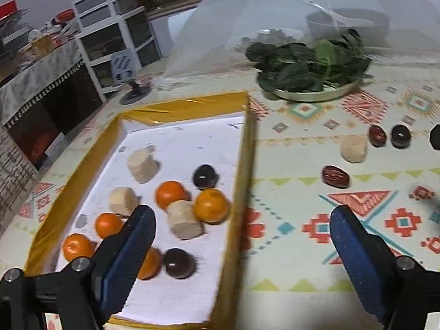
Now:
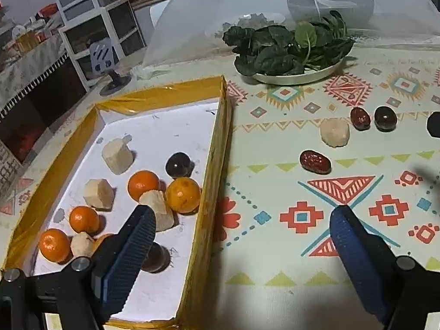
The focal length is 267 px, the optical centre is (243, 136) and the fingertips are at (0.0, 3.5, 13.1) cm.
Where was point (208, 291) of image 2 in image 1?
[235, 296]
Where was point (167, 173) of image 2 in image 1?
[193, 183]
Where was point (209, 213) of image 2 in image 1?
[236, 223]
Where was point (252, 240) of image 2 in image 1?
[276, 249]
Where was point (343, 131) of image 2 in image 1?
[361, 147]
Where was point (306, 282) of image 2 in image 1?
[327, 288]
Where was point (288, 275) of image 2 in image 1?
[310, 281]
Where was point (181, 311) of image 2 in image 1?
[212, 314]
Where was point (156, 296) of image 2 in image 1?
[183, 300]
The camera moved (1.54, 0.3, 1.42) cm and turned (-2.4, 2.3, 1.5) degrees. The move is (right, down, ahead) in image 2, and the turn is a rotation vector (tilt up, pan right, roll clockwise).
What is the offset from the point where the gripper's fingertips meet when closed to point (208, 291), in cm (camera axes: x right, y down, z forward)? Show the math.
Match in image 1: (235, 296)
Lens distortion: too large to triangulate
Depth by eye ≈ 18.2 cm
Right of the camera ≈ -2.8 cm
Down from the camera ≈ 12.1 cm
Offset = (right, down, depth) - fingertips = (-2.8, 12.1, 18.2) - (0.0, 3.5, 13.1) = (-2.8, 8.6, 5.1) cm
Would closing now pinch that exact spot? no
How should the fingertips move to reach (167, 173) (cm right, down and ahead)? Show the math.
Match in image 1: (193, 183)
Lens distortion: too large to triangulate
Depth by eye ≈ 27.5 cm
Right of the camera ≈ -8.1 cm
Down from the camera ≈ 3.9 cm
Offset = (right, down, depth) - fingertips = (-8.1, 3.9, 27.5) - (0.0, 3.5, 13.1) = (-8.1, 0.4, 14.4) cm
Would closing now pinch that exact spot? no
